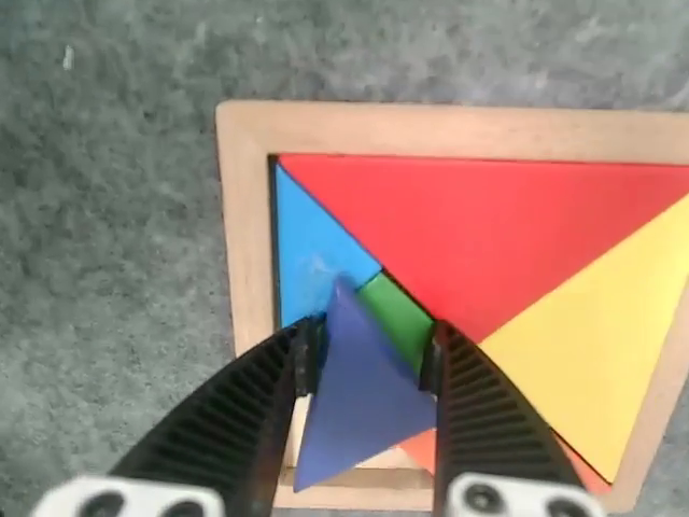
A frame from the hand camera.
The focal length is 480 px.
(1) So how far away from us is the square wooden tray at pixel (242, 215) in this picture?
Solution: Approx. 11.5cm
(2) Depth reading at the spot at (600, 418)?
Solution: Approx. 14.1cm
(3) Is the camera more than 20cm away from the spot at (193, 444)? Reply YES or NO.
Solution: NO
